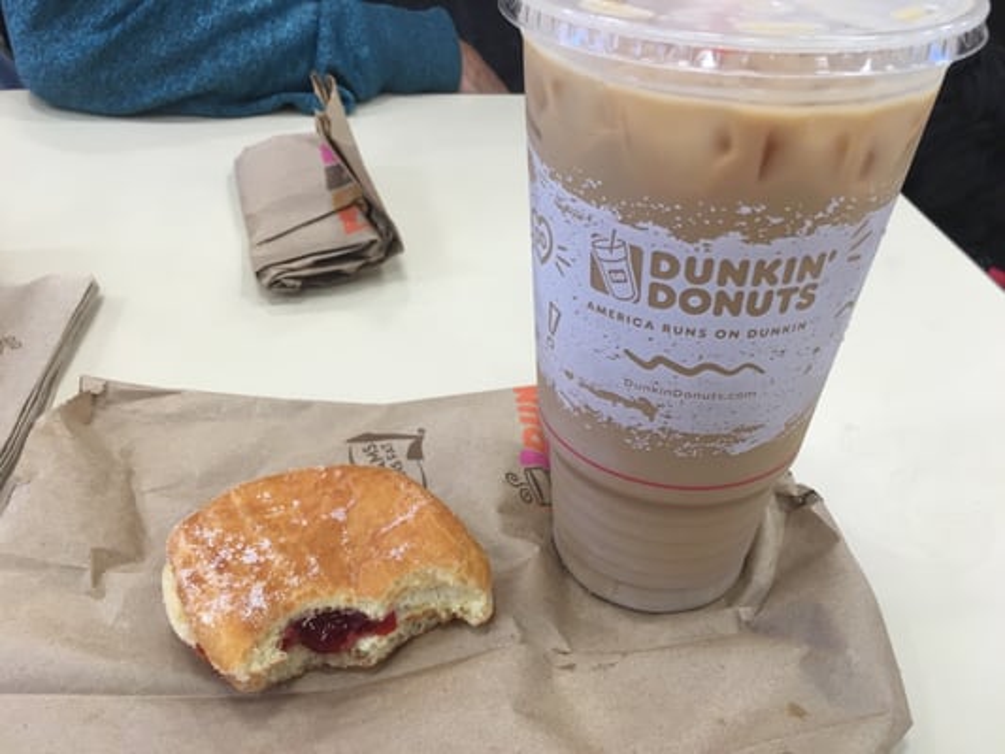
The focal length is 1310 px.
Could you figure out which of the surface at <547, 557> and the surface at <415, 183> is farther away? surface at <415, 183>
quick q: the crumpled paper bag at <312, 204> under 300mm from the cam? No.
what depth is the surface at <709, 566> at
Answer in mm. Just the number. 565
